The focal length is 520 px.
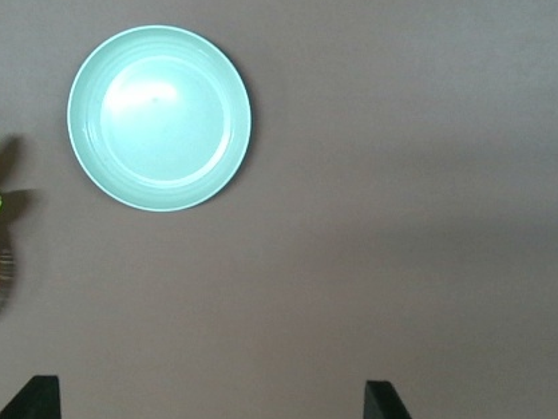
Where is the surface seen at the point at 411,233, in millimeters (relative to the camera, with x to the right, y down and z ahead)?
(153, 28, 613)

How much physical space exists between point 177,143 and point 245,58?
120mm

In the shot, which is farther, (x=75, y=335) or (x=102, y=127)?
(x=75, y=335)

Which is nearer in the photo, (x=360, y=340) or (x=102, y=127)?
(x=102, y=127)

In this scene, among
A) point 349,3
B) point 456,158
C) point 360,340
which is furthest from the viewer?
point 360,340

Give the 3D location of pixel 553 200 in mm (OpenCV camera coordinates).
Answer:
(314, -11, 614)

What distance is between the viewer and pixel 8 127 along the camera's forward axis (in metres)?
0.567

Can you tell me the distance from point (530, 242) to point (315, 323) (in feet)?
0.882

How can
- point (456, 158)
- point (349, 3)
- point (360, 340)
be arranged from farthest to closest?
1. point (360, 340)
2. point (456, 158)
3. point (349, 3)

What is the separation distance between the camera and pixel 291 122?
0.582m

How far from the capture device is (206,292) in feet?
2.021

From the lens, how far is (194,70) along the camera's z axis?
561 millimetres

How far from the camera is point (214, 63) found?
1.808 feet

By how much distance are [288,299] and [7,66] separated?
0.415 metres

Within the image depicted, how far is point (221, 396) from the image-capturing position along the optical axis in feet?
2.117

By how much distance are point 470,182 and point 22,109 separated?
51.4 cm

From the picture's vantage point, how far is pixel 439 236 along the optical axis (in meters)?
0.616

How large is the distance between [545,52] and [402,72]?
0.156 meters

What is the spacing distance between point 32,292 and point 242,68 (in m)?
0.364

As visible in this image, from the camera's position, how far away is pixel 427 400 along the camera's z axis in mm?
658

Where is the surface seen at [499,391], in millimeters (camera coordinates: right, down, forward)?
(274, 227, 659)

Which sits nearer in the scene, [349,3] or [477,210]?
[349,3]

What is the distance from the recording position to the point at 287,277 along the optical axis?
61.7 cm
